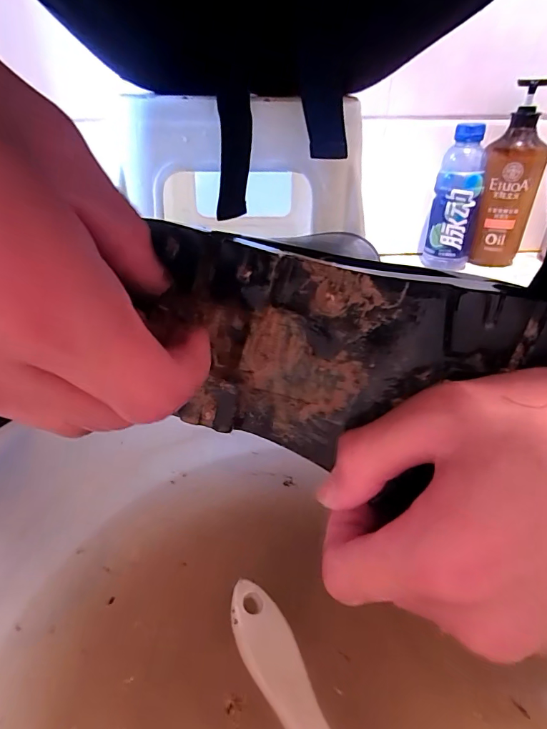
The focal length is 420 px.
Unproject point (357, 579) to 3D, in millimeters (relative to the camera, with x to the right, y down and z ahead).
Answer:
(27, 69, 136)

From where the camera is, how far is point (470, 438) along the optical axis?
0.12 meters

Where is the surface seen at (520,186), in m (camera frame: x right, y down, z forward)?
(0.368, -0.264, 0.633)

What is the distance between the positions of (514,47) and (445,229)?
249 millimetres

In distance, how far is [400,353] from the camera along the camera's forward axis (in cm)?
15.3

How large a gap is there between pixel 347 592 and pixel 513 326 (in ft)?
0.34

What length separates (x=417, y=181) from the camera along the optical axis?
0.73 m

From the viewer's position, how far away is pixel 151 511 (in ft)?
0.85

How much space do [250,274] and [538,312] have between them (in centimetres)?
9.7

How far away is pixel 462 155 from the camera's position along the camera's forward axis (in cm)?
62.7

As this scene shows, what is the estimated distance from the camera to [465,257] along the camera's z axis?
27.89 inches

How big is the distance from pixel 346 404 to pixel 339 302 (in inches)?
1.49

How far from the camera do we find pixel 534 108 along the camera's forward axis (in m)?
0.60

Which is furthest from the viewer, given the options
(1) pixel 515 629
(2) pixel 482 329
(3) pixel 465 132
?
(3) pixel 465 132

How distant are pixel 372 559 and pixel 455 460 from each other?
4.1 cm

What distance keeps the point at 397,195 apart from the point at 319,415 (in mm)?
700

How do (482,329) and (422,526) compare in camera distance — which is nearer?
(422,526)

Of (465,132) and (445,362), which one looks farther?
(465,132)

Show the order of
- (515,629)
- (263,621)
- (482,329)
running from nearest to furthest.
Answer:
1. (515,629)
2. (482,329)
3. (263,621)

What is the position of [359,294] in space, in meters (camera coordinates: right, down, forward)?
(0.031, -0.026, 0.154)

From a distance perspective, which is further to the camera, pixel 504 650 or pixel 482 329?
pixel 482 329

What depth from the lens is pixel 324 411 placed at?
16.1cm

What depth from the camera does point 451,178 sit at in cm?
64.4
